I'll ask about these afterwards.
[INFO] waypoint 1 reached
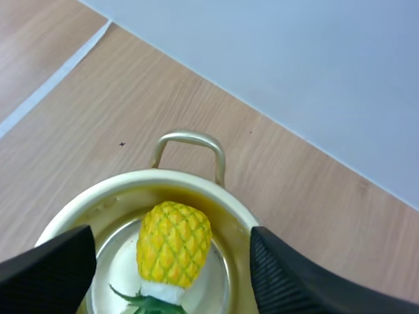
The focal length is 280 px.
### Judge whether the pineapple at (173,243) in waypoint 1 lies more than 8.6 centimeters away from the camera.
yes

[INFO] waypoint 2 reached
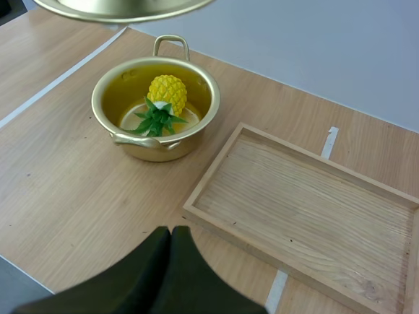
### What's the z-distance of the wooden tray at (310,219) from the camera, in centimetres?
34.1 centimeters

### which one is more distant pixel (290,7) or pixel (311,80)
pixel (311,80)

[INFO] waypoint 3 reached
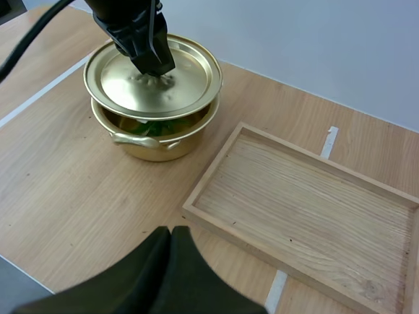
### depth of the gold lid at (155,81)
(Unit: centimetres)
33.8 centimeters

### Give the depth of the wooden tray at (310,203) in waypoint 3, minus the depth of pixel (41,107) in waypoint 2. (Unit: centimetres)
-8.2 centimeters

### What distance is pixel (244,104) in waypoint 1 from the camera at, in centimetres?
31.3 centimeters

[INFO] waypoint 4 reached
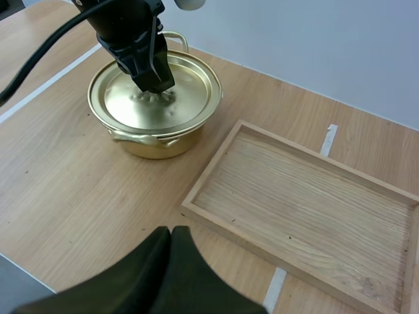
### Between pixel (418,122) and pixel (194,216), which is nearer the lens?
pixel (194,216)

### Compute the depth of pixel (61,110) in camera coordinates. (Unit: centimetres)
42.8 centimeters

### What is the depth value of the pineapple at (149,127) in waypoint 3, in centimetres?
33.1 centimeters

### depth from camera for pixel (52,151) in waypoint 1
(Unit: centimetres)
26.9 centimeters

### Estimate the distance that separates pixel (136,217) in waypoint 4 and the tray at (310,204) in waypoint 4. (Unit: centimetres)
21.7 centimeters

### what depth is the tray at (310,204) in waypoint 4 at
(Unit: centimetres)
35.1 centimeters

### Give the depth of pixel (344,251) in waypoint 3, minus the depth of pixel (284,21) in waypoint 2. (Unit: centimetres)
-10.7 centimeters

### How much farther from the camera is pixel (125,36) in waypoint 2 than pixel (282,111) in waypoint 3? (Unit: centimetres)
10.2 centimeters

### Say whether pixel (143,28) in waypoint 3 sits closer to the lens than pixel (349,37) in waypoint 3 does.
yes

